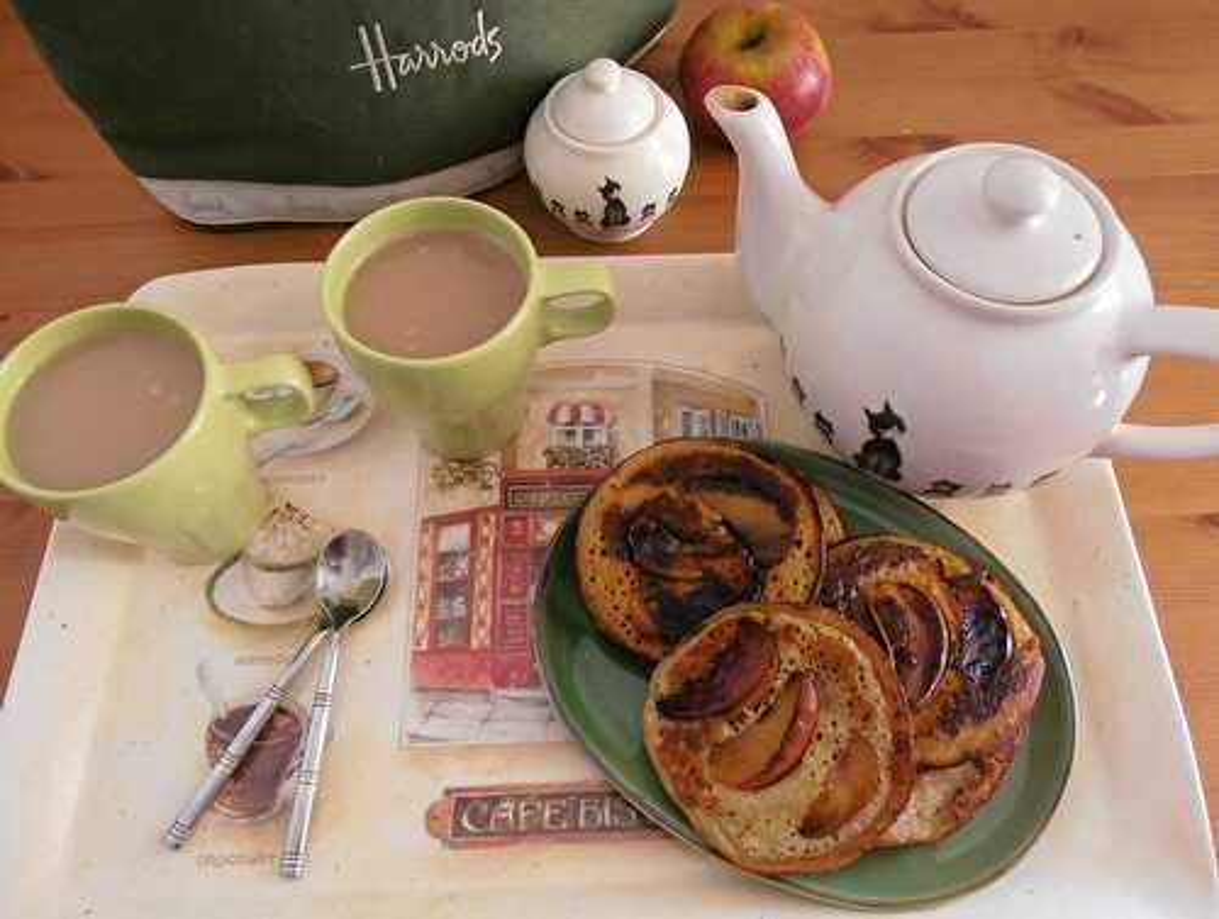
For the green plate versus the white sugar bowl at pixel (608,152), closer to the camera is the green plate.
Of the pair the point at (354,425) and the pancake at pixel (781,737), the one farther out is the point at (354,425).
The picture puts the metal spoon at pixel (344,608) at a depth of 655 millimeters.
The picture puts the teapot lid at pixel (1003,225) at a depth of 573 millimeters.
